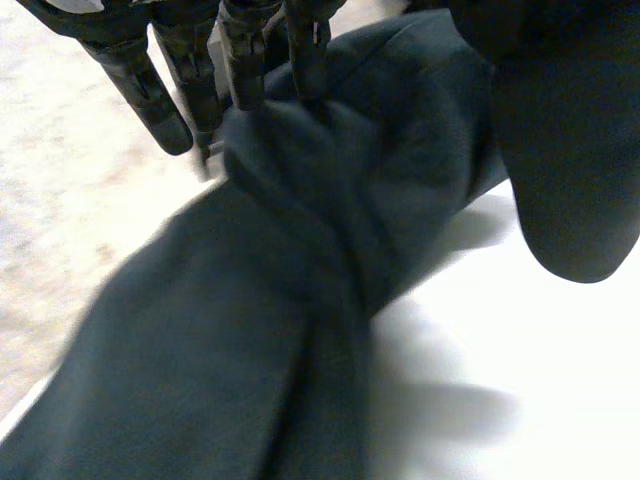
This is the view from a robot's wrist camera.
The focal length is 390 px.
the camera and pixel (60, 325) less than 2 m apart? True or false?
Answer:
true
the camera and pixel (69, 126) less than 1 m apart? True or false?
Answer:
true
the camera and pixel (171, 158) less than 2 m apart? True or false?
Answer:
true
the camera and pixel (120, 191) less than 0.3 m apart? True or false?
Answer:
false
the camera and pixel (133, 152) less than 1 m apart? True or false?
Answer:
true
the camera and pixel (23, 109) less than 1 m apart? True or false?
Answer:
true
